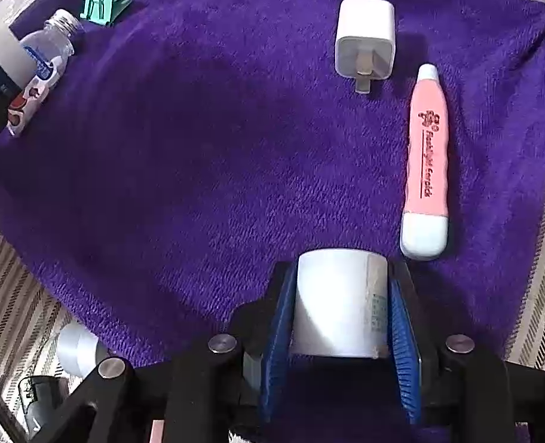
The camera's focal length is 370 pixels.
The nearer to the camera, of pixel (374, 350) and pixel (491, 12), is pixel (374, 350).
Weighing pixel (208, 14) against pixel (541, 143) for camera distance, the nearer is pixel (541, 143).
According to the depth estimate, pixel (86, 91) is 7.3 inches from the camera.
